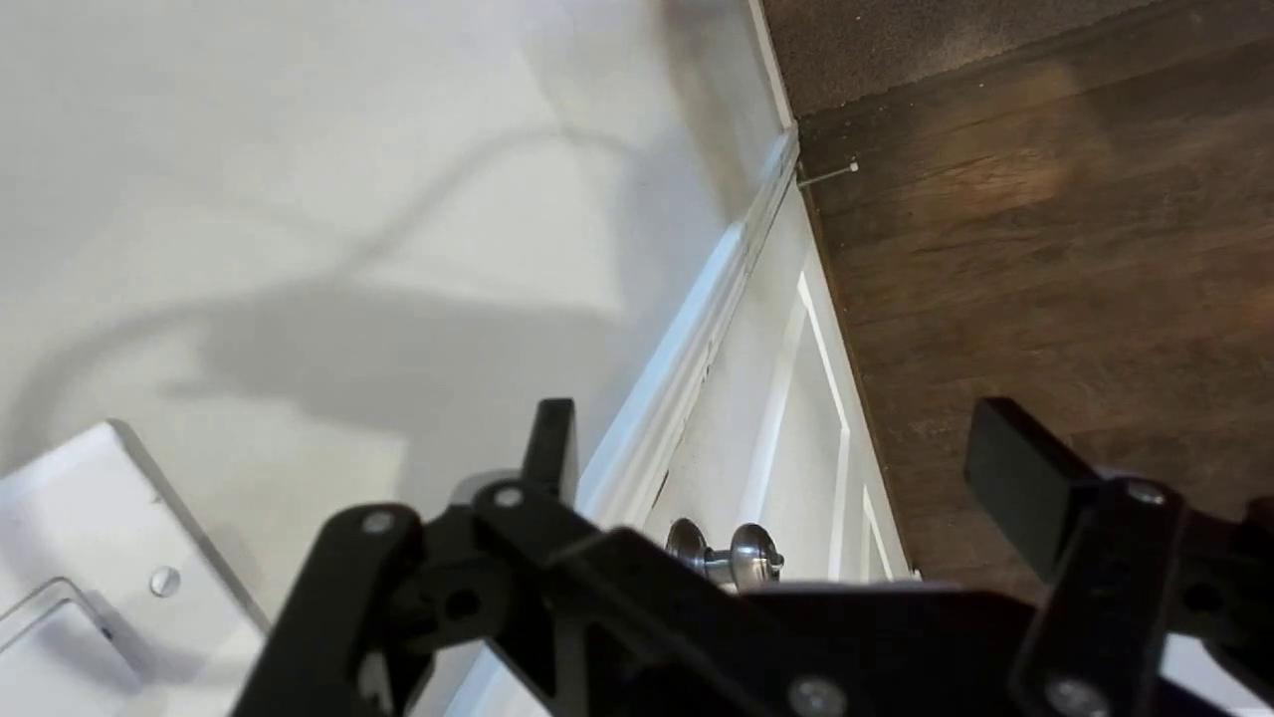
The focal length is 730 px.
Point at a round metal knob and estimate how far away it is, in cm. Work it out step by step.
Pixel: (744, 566)
Endpoints: (669, 535), (781, 567)
Size in the image = √((781 − 669)² + (567 − 535)²) = 116 px
True size ≈ 7.5 cm
Depth = focal length × true size ÷ size in the image = 730 × 7.5 ÷ 116 = 47.2 cm
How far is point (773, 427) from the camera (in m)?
0.794
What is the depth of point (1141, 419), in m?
1.363
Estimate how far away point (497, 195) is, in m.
0.365
